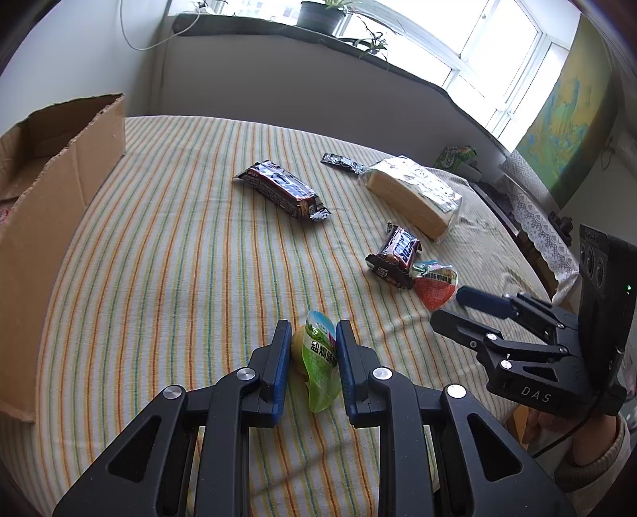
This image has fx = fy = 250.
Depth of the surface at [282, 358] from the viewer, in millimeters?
88
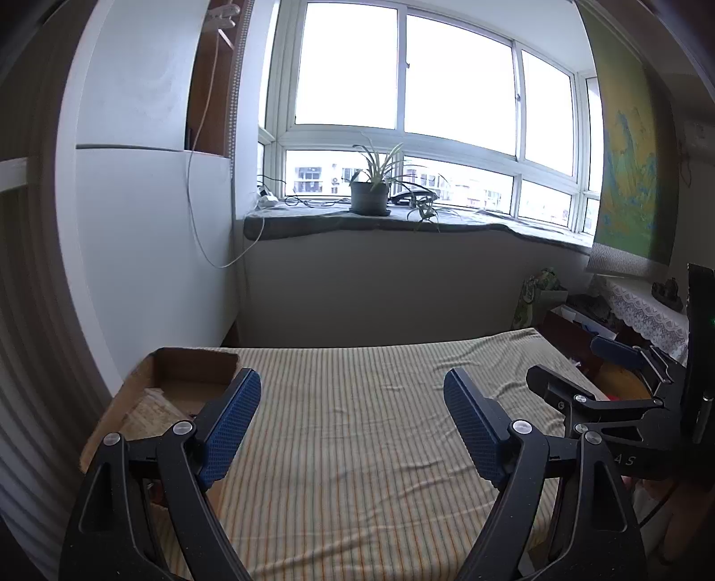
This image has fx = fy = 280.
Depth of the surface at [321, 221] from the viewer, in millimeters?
814
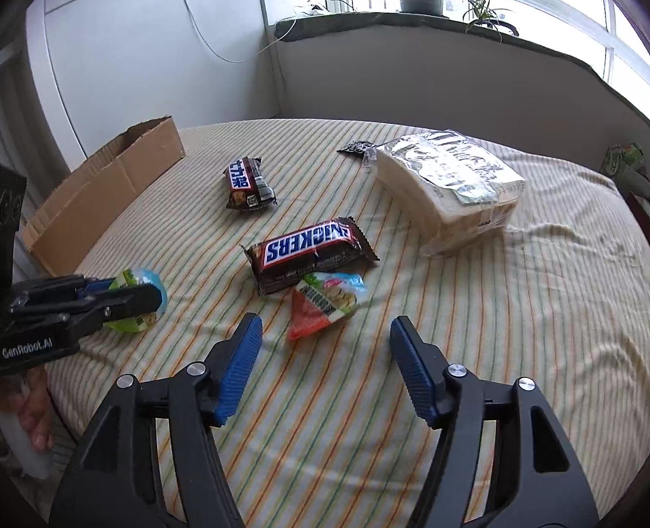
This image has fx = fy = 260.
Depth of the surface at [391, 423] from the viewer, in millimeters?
94
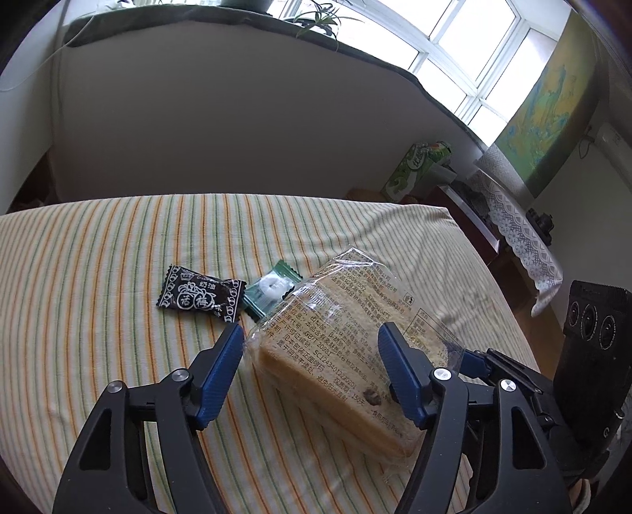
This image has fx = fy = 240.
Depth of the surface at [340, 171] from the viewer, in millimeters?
735
